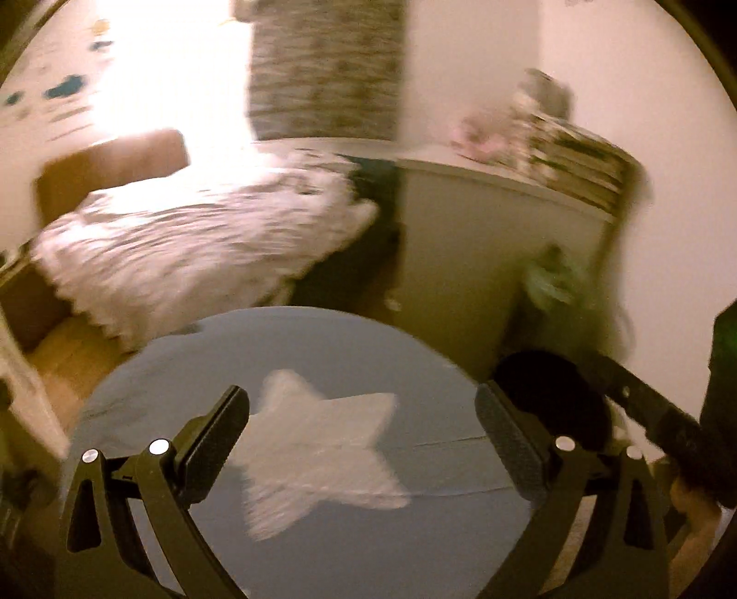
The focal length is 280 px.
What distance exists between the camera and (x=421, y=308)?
0.861 meters

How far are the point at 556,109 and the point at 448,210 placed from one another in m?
0.877

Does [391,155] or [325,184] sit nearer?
[325,184]

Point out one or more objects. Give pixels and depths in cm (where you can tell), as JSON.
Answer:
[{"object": "pale cabinet", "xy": [465, 258], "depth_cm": 72.3}, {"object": "white star", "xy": [318, 443], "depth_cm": 27.4}, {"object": "round blue rug", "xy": [323, 350], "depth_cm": 38.0}, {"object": "patterned curtain", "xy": [323, 69], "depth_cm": 141.9}, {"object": "brown headboard", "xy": [111, 166]}, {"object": "black trash bin", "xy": [553, 396], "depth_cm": 47.3}]

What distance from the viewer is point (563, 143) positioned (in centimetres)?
47.4

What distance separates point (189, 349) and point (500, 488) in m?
0.433

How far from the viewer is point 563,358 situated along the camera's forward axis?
45.5 cm

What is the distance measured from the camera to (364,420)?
29.9 cm

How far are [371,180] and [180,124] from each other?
212.6cm

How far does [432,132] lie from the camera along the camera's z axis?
1.506 m

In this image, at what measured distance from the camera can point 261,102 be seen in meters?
1.649

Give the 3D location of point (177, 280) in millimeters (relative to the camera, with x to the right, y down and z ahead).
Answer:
(-469, -69, 604)

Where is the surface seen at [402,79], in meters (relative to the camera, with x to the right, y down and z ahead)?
(0.249, -1.444, 1.348)

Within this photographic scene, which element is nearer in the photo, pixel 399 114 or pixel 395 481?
pixel 395 481

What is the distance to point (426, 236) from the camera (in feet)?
2.386

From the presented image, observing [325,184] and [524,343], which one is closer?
[524,343]

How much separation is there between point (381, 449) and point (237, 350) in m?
0.233

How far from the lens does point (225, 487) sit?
217 millimetres
